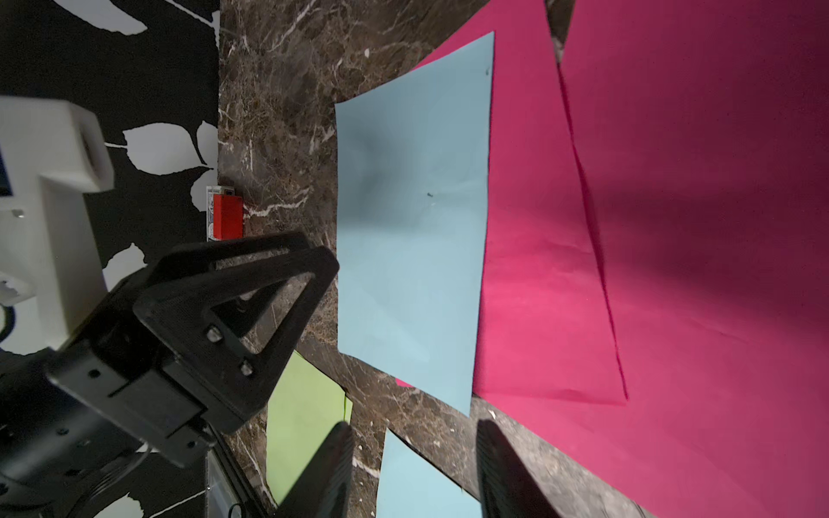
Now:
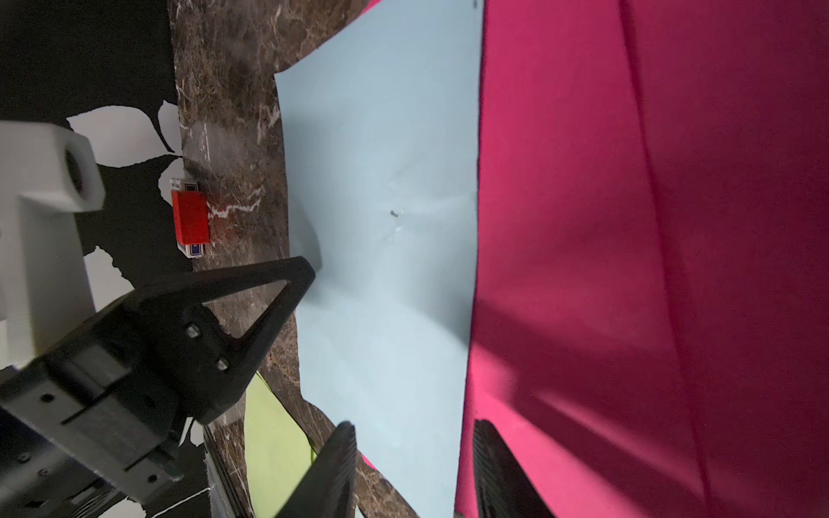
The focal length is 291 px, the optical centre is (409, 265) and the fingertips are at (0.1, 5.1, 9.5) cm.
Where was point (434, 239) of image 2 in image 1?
[457, 210]
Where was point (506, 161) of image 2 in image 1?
[505, 157]
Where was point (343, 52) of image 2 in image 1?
[395, 92]
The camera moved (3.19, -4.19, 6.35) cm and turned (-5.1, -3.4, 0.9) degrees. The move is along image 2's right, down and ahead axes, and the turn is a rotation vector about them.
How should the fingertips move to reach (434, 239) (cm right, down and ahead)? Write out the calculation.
In image 1: (457, 210)
Lens distortion: small
Corrected for the turn = (457, 210) rotated by (5.1, 3.4, -0.9) degrees = (475, 181)
Parallax in y = 181 - 239 = -58 px
Pixels from centre = 181 - 265 = -84 px
Depth = (focal length * move down - pixels from centre * move ahead) / parallax = (291 * (-4.19) - (-84) * 6.35) / (-58) = (-1219.29 - (-533.4)) / (-58) = -685.89 / (-58) = 11.8 cm
Right of the camera = (x - centre x) * depth / focal length = (434 - 409) * 11.8 / 291 = 1.0 cm
Down from the camera = (y - centre y) * depth / focal length = (239 - 265) * 11.8 / 291 = -1.1 cm
From the fingertips = (right, down, depth) - fingertips = (1.0, -1.1, 11.8) - (0.1, 5.1, 9.5) = (0.9, -6.2, 2.3) cm
Between the fingers? no
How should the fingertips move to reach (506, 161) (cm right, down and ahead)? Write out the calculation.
In image 1: (505, 157)
Lens distortion: small, but non-square pixels can throw off triangulation
Depth: about 9.3 cm
Right of the camera: about 3.1 cm
Down from the camera: about -3.1 cm
From the fingertips = (right, down, depth) - fingertips = (3.1, -3.1, 9.3) - (0.1, 5.1, 9.5) = (3.0, -8.2, -0.2) cm
Between the fingers? no
